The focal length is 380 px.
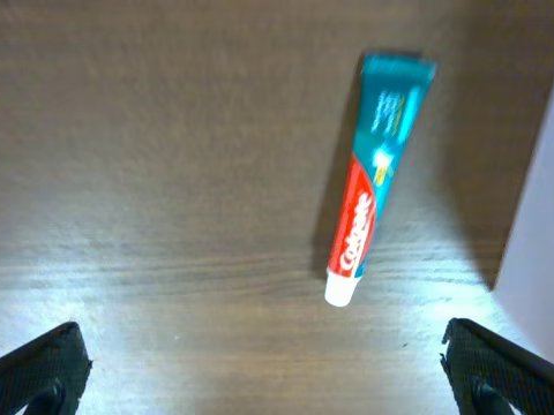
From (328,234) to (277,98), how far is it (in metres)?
0.09

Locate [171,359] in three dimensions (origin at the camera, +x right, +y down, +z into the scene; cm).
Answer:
(-7.9, 11.3, 27.7)

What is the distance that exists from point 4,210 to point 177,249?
0.11 m

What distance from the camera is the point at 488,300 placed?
0.26 metres

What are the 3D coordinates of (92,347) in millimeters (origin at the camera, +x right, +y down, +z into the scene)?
(-136, 104, 272)

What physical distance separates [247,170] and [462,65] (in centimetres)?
12.7

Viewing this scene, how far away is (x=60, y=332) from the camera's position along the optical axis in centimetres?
8.4

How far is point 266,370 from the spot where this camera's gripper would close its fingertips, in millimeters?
208

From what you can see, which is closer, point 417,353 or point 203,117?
point 203,117

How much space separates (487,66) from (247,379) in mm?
261

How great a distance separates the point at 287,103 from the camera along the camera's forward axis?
7.97 inches

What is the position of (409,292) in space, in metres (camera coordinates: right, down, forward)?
(0.089, 0.057, 0.254)

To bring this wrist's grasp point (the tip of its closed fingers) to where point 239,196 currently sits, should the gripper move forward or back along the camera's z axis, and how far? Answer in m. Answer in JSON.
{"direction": "forward", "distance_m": 0.129}

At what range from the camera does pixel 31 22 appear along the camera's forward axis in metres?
0.18

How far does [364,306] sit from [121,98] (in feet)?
0.66

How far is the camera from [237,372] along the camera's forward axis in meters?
0.28

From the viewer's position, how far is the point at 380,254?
241 mm

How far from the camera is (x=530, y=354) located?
0.239 feet

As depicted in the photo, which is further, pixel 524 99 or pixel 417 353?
pixel 417 353

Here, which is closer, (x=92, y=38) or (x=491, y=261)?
(x=92, y=38)

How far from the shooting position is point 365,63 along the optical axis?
19.2cm

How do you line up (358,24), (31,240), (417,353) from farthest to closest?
1. (417,353)
2. (31,240)
3. (358,24)

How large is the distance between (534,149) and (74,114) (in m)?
0.26

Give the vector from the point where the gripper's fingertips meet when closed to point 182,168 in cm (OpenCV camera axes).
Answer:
(-5.2, -5.6, 12.2)

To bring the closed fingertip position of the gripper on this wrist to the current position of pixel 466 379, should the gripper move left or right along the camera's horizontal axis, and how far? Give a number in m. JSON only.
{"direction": "right", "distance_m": 0.047}

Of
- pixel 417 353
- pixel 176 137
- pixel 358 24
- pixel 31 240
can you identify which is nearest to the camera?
pixel 358 24

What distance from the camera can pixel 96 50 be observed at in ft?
0.62
